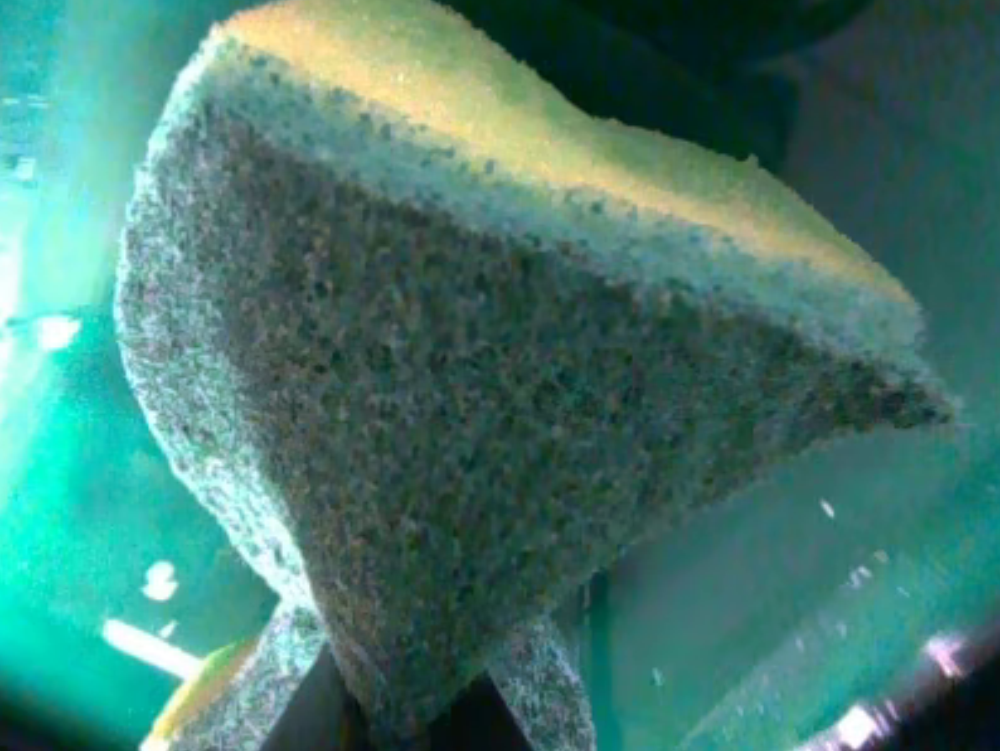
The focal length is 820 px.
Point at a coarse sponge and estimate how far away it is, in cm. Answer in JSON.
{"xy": [442, 394], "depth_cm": 6.7}
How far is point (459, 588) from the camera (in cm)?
7.4
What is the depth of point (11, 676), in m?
0.178
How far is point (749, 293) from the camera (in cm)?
6.3
